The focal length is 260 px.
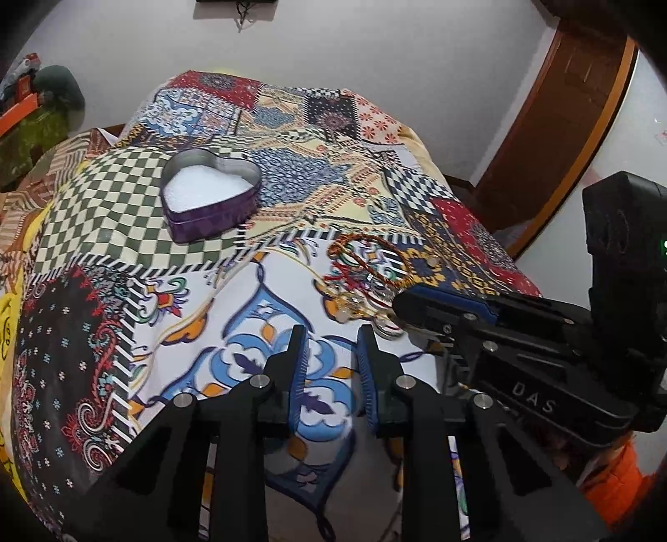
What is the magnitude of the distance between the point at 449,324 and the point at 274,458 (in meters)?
0.104

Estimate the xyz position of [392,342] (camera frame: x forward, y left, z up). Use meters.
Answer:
(0.140, -0.033, -0.042)

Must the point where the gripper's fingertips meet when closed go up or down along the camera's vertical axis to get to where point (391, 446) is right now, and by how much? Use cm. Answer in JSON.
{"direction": "down", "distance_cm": 4.1}

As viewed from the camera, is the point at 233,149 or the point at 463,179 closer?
the point at 233,149

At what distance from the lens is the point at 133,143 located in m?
0.263

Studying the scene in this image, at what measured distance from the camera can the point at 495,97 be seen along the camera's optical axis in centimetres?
133.4

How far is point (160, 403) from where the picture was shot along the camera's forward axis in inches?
3.49

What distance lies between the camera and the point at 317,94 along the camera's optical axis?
643 millimetres

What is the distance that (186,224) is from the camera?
179 mm

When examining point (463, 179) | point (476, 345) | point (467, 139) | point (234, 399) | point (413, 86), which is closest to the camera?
point (234, 399)

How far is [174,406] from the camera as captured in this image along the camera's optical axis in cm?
6.1

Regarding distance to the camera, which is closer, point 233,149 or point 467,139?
point 233,149

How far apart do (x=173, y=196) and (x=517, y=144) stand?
2.203 meters

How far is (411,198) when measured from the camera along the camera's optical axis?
32.7 centimetres

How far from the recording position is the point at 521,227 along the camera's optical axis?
1.307m

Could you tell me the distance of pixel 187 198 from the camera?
191mm

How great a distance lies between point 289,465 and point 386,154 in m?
0.648

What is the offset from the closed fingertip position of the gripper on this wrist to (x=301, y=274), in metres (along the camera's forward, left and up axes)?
(0.031, 0.020, 0.031)

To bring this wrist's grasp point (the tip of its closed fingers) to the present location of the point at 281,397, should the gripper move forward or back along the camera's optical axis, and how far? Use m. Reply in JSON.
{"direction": "back", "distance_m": 0.056}

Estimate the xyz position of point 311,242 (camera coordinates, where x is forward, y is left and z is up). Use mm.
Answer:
(184, 16, 19)

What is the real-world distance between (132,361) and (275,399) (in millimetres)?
107

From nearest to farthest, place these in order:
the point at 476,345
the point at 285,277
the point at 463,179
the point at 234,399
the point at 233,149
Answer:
the point at 234,399 → the point at 476,345 → the point at 285,277 → the point at 233,149 → the point at 463,179

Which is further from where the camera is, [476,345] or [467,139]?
[467,139]

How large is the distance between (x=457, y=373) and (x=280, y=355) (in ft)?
0.322

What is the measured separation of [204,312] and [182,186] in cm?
13.4

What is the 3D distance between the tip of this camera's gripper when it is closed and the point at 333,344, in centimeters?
0.5

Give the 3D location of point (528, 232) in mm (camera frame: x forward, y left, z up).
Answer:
(990, -958, 179)
